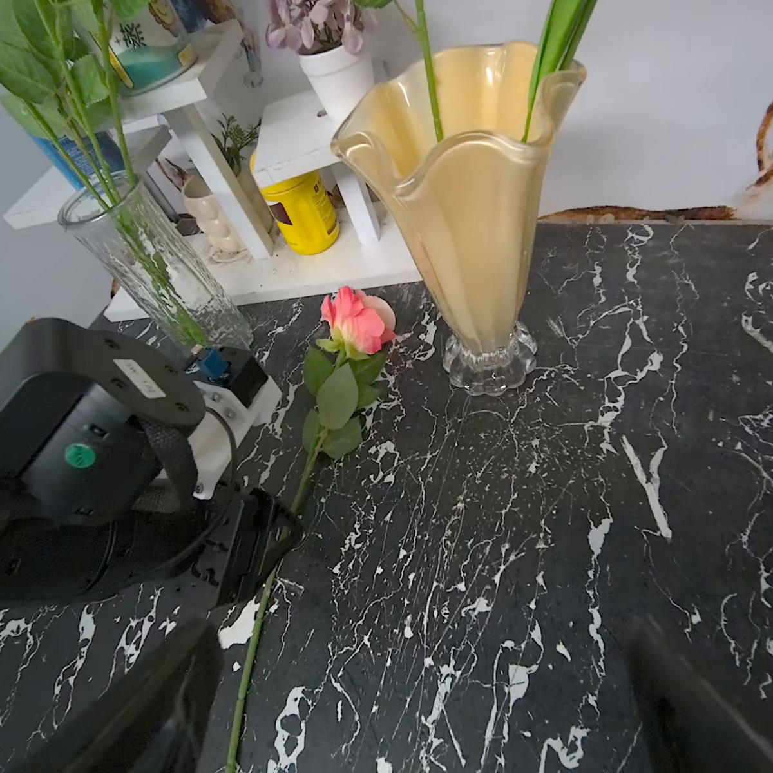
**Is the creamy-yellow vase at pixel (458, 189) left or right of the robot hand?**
right

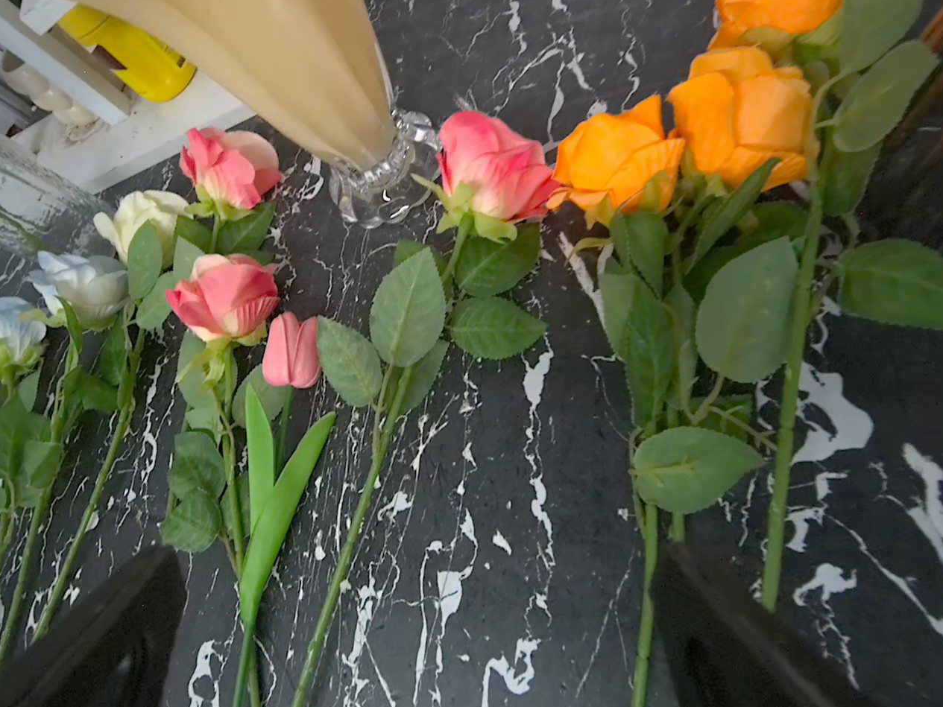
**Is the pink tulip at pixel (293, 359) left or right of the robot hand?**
left

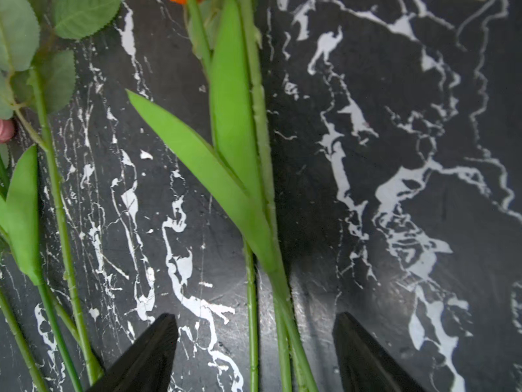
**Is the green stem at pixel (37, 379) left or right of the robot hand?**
left

